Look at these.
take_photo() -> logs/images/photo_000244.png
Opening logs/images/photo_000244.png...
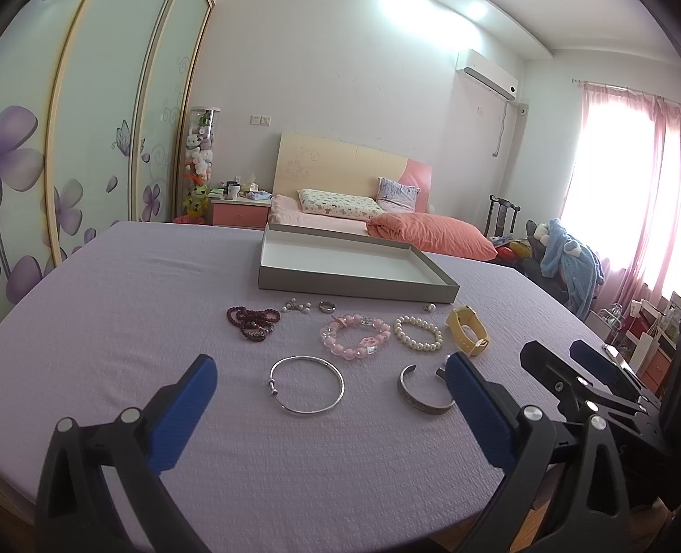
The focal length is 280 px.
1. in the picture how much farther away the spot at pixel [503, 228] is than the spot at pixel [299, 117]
Close to 18.6 inches.
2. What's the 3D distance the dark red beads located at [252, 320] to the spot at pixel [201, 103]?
Somewhere around 92.5 inches.
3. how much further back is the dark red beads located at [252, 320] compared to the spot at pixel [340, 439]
Close to 4.0 inches.
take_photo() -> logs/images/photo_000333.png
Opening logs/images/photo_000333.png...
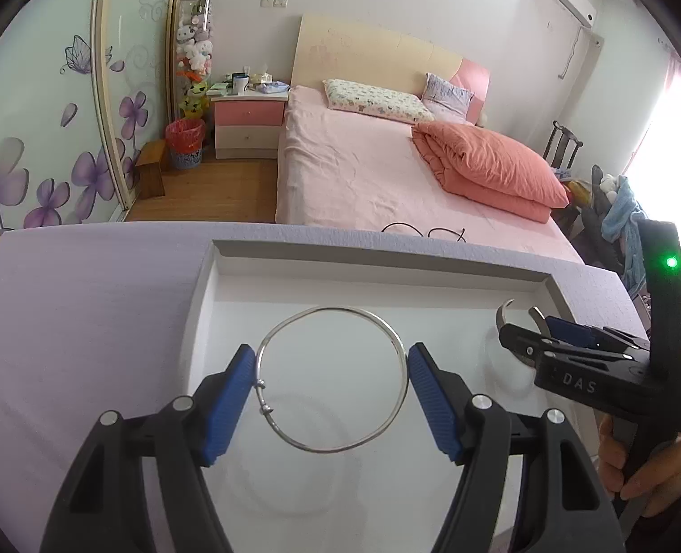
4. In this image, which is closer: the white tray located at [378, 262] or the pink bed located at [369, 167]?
The white tray sits closer.
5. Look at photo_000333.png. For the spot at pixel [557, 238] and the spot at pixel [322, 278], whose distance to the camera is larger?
That's the spot at pixel [557, 238].
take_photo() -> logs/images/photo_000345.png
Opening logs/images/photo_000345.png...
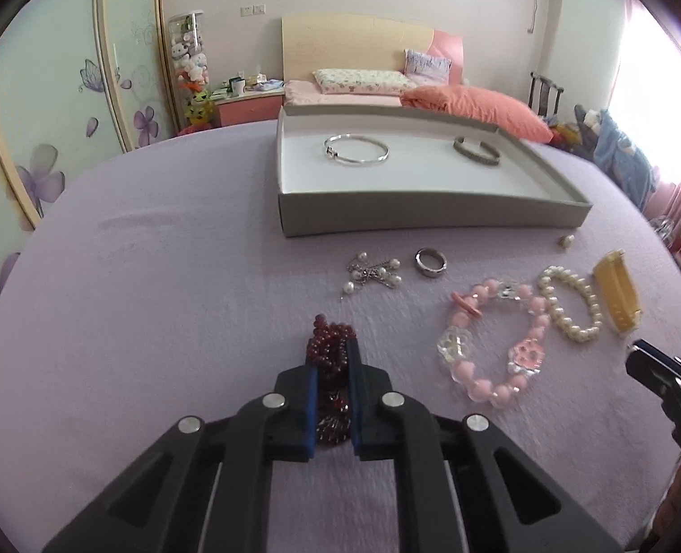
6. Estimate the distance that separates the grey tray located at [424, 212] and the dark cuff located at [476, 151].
Around 8.4 inches.
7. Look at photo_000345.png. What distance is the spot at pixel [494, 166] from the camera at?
11.3 inches from the camera.
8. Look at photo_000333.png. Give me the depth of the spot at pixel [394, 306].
That's 7.9 inches.
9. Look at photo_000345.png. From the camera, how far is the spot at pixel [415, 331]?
Roughly 5.6 inches.
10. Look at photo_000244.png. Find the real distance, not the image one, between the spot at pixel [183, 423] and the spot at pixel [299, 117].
96.3 inches or so.
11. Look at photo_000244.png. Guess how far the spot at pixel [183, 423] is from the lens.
Roughly 2.8 inches.
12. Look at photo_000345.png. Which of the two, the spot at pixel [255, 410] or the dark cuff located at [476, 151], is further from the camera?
That would be the dark cuff located at [476, 151].
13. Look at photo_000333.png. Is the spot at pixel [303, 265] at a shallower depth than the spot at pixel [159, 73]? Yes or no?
yes
